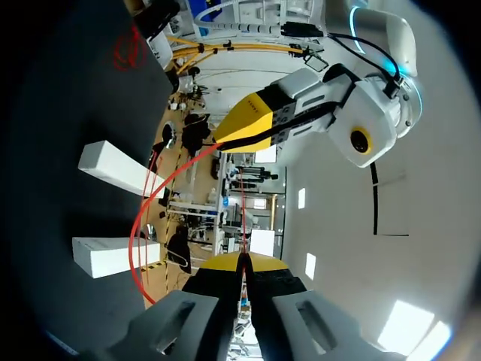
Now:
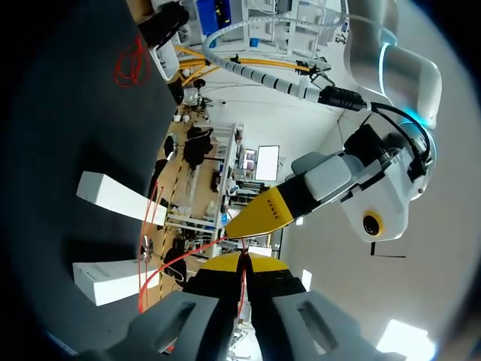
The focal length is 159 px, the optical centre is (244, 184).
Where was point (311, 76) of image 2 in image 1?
[305, 57]
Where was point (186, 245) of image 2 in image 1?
[189, 233]
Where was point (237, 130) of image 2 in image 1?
hidden
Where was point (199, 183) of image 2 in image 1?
[199, 170]
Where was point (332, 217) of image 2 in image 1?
[333, 198]
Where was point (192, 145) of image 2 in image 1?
[190, 131]
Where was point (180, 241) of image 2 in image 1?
[183, 228]
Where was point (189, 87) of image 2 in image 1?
[184, 75]
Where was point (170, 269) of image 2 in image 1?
[174, 255]
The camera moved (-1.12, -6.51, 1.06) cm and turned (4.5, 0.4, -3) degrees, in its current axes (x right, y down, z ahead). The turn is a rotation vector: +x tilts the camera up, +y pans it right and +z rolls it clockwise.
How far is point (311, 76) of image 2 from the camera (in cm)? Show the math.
Match in image 1: (305, 57)
Lens distortion: too large to triangulate
Estimated depth ≈ 127.7 cm
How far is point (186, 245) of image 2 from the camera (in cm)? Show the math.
Match in image 1: (189, 233)
Lens distortion: too large to triangulate
Estimated depth ≈ 253.9 cm
